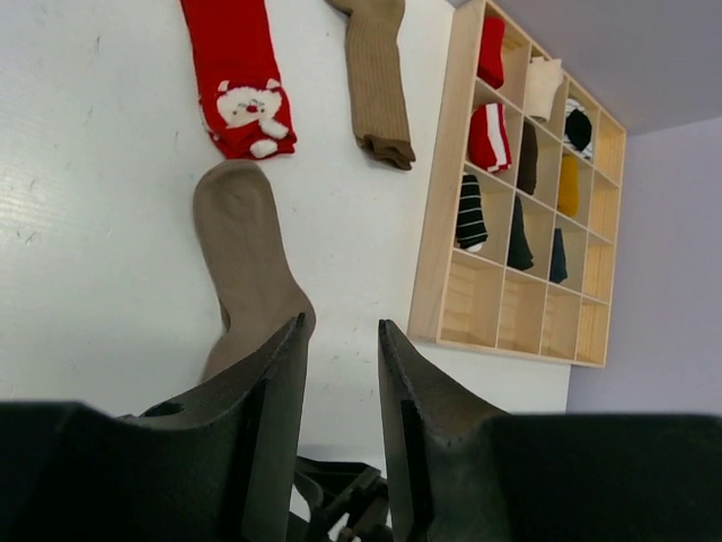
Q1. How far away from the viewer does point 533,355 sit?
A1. Close to 0.629 metres.

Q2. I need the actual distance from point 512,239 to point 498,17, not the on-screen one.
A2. 0.299 metres or so.

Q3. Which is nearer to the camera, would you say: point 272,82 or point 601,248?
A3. Point 272,82 is nearer.

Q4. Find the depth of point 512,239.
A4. Around 0.603 metres.

